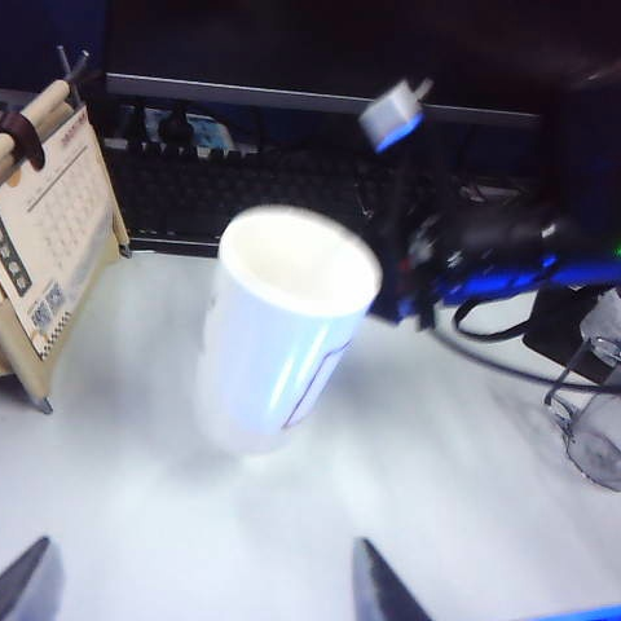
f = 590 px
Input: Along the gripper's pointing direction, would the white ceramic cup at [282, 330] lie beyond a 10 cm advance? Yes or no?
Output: Yes.
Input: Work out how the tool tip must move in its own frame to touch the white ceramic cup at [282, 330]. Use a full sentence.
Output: It's 1.8 cm to the right, 5.8 cm down and 16.6 cm forward in the gripper's frame.
